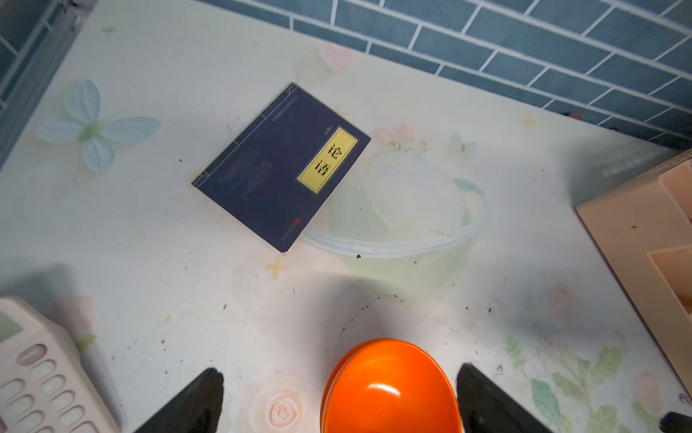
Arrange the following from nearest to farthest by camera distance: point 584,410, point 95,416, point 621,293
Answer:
point 95,416, point 584,410, point 621,293

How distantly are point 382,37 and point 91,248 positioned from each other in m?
0.443

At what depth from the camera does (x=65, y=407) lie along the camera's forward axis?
0.192m

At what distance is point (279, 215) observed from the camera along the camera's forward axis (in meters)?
0.270

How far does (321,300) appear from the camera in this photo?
0.266 m

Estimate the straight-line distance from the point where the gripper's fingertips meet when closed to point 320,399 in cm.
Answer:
18.6

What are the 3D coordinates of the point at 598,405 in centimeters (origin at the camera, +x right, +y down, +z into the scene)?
(32.4, 20.4, 30.0)

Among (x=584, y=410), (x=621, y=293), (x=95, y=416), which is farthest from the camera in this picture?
(x=621, y=293)

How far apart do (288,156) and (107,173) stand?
19.1 centimetres

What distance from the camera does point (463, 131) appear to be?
372 millimetres

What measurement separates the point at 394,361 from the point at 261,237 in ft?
0.567

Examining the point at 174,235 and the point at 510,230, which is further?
the point at 510,230

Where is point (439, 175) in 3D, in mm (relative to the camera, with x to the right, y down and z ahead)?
(141, -70, 340)

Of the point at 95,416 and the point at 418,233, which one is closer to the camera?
the point at 95,416

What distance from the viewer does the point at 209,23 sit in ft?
1.098

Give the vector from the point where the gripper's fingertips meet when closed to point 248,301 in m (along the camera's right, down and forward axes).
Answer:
(-0.094, 0.021, 0.157)

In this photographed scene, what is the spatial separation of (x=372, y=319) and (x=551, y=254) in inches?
11.05

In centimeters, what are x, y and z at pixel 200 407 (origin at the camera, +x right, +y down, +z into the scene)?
(-4.4, 5.3, 7.7)

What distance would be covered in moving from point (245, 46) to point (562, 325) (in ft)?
1.809

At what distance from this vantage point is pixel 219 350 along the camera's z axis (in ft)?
0.775

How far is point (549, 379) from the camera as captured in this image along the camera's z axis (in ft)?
0.971

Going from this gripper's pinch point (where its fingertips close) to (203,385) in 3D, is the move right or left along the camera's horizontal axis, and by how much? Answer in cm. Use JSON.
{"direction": "left", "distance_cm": 4.6}

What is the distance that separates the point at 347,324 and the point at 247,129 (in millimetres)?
246

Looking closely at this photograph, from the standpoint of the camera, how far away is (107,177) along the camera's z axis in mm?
258

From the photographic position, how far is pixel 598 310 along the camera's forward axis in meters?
0.335

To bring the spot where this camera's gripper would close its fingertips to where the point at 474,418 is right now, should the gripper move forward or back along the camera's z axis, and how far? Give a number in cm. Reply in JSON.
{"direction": "back", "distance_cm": 1.7}

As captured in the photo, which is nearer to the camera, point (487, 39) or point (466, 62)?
point (487, 39)
